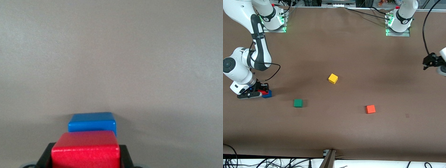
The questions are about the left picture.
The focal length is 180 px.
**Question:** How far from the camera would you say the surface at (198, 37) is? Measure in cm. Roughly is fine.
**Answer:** The distance between the lens and the surface at (198, 37) is 24 centimeters.

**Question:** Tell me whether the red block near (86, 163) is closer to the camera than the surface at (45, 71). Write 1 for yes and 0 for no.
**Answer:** 1

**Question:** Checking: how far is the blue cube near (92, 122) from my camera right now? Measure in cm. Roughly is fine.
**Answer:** The camera is separated from the blue cube near (92, 122) by 19 centimeters.

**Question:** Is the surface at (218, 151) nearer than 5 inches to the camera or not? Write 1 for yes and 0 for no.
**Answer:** 0

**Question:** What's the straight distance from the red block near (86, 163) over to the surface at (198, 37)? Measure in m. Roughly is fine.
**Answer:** The surface at (198, 37) lies at a distance from the red block near (86, 163) of about 0.21 meters.

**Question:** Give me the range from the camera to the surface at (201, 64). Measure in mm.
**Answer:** The surface at (201, 64) has a depth from the camera of 243 millimeters.

